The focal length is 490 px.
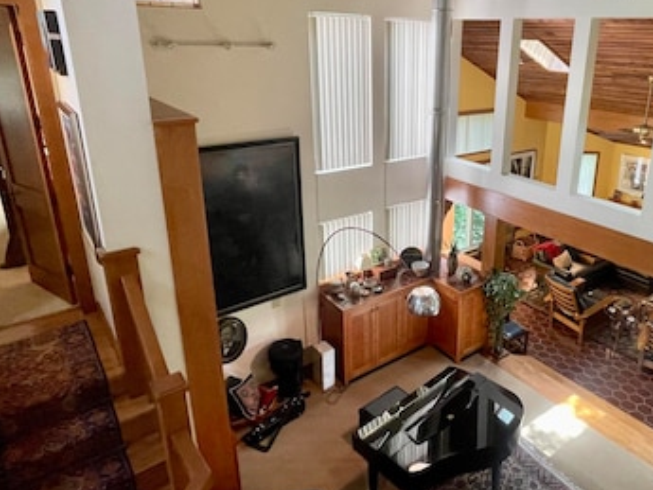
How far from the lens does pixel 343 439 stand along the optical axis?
5.56 metres

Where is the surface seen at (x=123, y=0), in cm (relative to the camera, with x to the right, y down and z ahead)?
(-103, -132, 276)

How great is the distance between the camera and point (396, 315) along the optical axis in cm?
643

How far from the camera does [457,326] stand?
246 inches

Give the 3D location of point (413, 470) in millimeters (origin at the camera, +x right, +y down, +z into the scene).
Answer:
(793, 1885, 4269)

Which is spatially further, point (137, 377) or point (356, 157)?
point (356, 157)

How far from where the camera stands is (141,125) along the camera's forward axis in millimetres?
2967

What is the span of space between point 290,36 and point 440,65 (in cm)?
176

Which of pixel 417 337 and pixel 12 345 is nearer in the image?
pixel 12 345

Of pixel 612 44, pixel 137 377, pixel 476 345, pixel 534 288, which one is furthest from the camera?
pixel 534 288

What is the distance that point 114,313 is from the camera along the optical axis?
326 centimetres

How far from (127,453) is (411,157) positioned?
4.51m

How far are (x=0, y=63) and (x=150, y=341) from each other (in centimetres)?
264

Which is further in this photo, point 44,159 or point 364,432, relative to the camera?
point 364,432

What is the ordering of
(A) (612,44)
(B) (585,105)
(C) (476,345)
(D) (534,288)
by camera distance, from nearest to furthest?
(B) (585,105), (A) (612,44), (C) (476,345), (D) (534,288)

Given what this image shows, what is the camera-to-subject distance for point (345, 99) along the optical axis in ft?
18.4

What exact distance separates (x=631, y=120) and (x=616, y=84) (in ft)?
3.67

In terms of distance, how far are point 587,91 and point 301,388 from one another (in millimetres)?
4670

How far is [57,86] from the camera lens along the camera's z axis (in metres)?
3.67

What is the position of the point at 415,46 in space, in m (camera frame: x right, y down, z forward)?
(1.15, -2.51, 5.82)

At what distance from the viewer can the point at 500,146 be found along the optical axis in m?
5.39

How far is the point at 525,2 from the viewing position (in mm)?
4671

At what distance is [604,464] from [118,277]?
4.84 m
